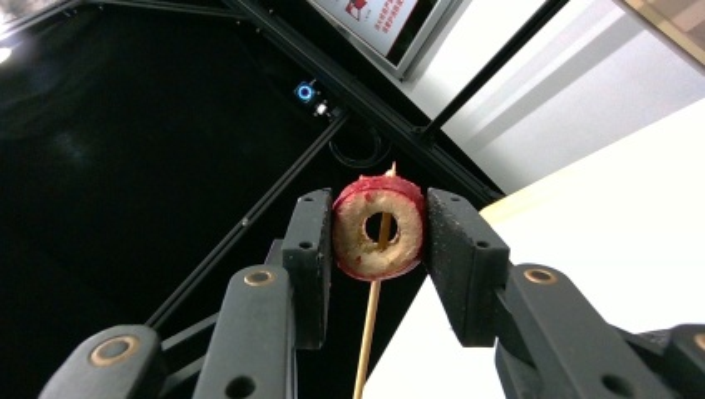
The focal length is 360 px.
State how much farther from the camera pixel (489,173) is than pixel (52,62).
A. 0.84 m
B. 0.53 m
B
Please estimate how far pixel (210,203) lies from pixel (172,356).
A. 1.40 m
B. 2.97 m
A
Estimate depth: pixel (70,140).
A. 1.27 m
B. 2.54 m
A
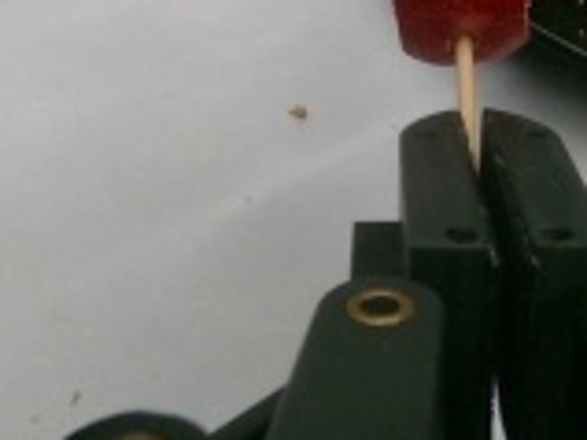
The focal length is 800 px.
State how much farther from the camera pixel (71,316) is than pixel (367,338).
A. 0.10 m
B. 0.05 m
A
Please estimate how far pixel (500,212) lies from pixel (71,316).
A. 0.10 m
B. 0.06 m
A
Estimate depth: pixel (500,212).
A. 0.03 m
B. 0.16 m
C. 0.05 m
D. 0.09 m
D
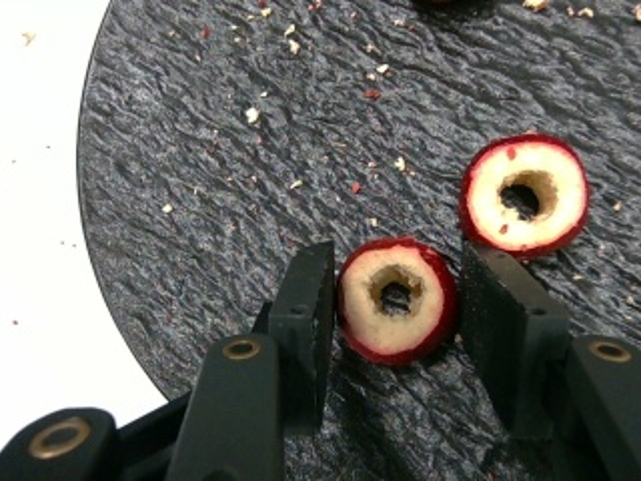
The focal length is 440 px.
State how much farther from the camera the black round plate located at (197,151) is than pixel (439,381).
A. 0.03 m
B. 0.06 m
A
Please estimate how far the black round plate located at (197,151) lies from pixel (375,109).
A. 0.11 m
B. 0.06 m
B
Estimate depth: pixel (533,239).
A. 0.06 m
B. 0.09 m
B
